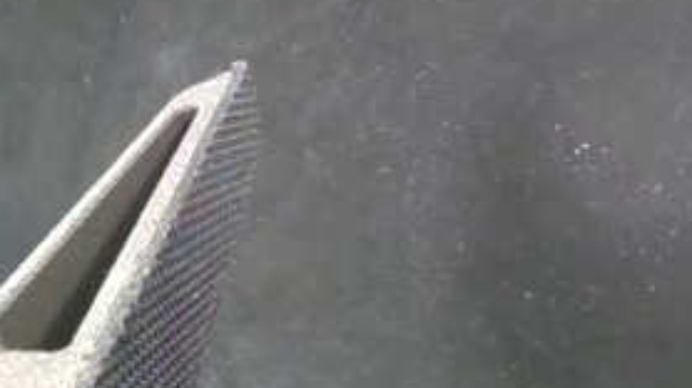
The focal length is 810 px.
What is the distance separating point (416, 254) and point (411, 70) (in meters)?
0.050

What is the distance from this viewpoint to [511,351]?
0.187 meters

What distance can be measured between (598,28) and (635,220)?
0.055 metres

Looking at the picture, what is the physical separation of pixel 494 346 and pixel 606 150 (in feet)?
0.190

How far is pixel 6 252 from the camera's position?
0.206m

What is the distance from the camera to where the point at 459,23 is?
0.216 meters

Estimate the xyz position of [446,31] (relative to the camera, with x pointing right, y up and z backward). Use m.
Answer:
(0.028, 0.044, -0.216)

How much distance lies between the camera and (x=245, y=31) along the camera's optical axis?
0.221 meters

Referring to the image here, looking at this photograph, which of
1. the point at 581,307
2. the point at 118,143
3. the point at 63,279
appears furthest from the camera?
the point at 118,143

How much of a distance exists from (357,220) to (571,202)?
0.053 meters

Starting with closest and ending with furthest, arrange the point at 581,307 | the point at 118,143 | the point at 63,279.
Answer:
1. the point at 63,279
2. the point at 581,307
3. the point at 118,143

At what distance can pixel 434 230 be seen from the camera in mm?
198

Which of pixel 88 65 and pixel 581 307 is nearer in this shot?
pixel 581 307

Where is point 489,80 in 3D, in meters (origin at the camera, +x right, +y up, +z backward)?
(0.038, 0.030, -0.210)

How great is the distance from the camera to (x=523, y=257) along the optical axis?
19.4 cm

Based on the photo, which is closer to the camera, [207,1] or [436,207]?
[436,207]

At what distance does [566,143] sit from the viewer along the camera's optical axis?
7.95 inches

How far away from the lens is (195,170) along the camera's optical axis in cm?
10.9

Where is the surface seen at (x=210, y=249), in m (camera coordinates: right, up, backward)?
(-0.017, -0.007, -0.114)

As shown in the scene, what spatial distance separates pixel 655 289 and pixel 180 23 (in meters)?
0.141

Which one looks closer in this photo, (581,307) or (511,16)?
(581,307)

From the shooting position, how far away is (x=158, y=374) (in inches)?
3.90
